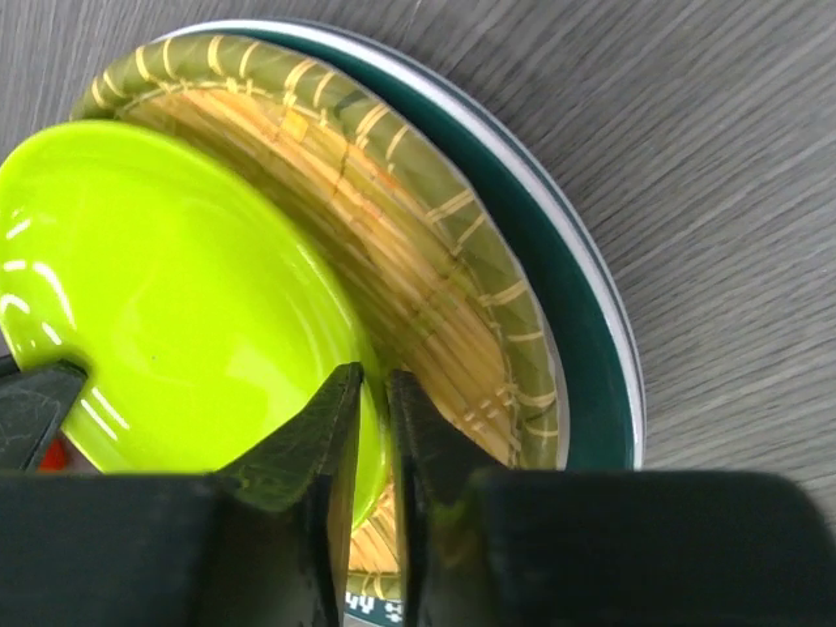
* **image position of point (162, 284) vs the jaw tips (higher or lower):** higher
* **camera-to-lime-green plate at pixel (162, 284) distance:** 0.173 m
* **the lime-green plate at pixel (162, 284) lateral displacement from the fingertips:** left by 0.065 m
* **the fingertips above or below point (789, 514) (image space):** above
